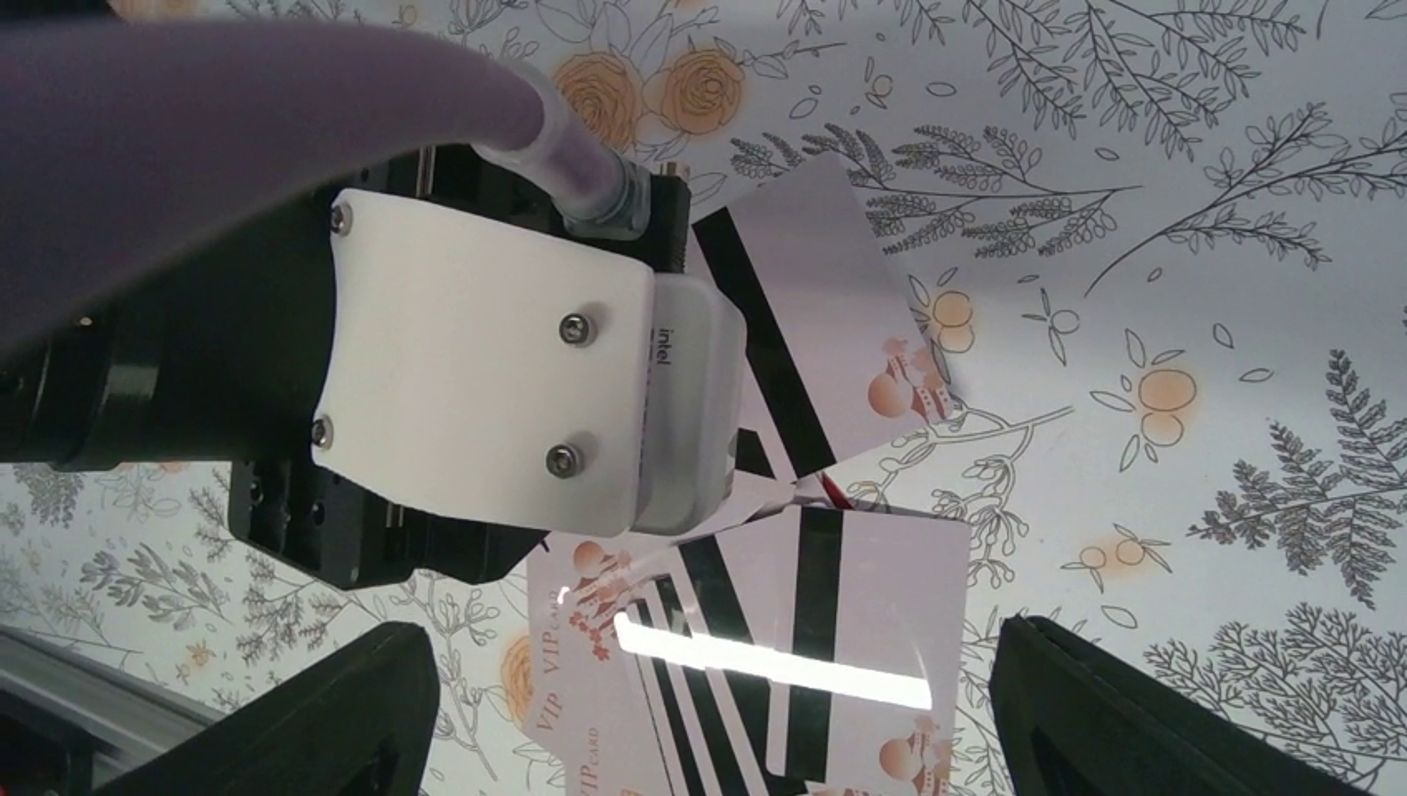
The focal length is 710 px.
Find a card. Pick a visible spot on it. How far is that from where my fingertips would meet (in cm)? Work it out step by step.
Where the fingertips would meet: pixel (721, 657), depth ≈ 9.5 cm
Card: pixel (871, 597), depth ≈ 21.1 cm
Ahead = object depth - fingertip depth = 21.1 - 9.5 = 11.6 cm
Right of the fingertips ≈ 4.7 cm
Down from the fingertips ≈ 2.3 cm
Distance = sqrt(ahead^2 + right^2 + down^2) = sqrt(11.6^2 + 4.7^2 + 2.3^2) = 12.7 cm
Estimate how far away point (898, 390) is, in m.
0.205
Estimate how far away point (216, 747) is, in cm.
6.1
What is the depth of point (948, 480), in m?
0.203
